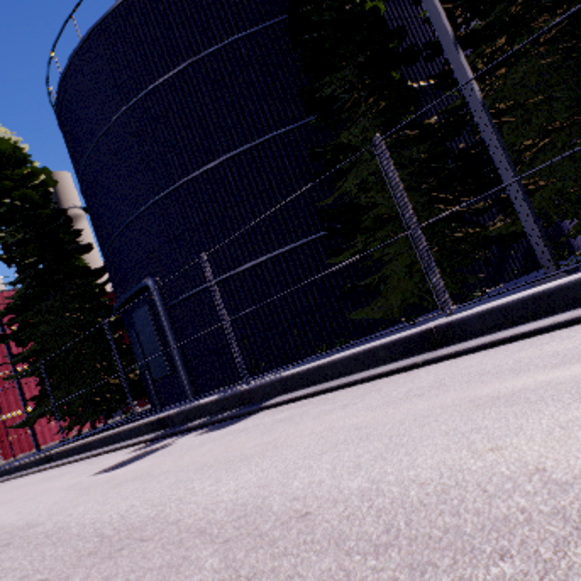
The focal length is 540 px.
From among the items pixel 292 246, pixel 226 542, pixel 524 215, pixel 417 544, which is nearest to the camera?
pixel 417 544

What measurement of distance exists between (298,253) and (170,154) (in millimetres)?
5030

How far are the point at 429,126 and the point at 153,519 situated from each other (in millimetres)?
9955

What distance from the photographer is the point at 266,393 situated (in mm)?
6634

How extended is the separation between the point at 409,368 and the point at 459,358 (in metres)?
0.52

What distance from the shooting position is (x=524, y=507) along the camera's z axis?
132cm

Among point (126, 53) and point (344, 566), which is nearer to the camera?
point (344, 566)

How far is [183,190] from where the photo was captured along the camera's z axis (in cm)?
1581

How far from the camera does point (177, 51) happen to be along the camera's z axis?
15627mm

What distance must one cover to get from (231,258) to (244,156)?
2.88 metres

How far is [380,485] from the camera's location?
190 cm

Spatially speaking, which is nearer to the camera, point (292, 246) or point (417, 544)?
point (417, 544)

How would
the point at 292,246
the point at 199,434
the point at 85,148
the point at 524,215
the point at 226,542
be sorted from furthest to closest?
the point at 85,148 → the point at 292,246 → the point at 524,215 → the point at 199,434 → the point at 226,542

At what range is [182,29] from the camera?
15541mm

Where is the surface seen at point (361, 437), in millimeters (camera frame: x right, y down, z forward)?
(358, 734, 2776)

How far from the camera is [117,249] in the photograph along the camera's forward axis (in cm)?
1845

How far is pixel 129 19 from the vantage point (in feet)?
53.2

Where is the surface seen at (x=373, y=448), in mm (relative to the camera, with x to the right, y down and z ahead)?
(371, 698, 2470)

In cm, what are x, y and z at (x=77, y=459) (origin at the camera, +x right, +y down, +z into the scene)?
(-380, 298, 980)

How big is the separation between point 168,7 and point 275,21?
3.34 metres

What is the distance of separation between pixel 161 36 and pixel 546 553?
57.0 feet

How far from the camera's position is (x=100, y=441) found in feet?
32.6

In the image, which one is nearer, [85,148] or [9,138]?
[85,148]
